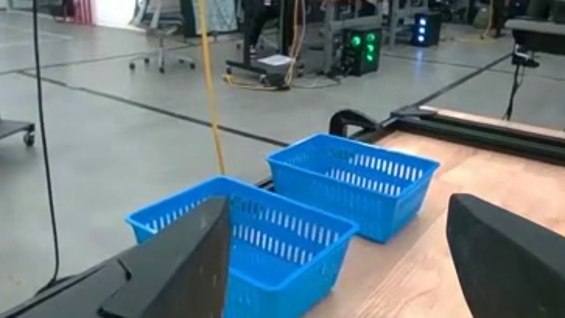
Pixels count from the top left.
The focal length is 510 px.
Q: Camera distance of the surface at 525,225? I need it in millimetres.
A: 87 mm.
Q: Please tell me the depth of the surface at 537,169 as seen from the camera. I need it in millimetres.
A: 671 mm.
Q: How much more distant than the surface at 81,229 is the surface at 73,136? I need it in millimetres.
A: 1074 mm.
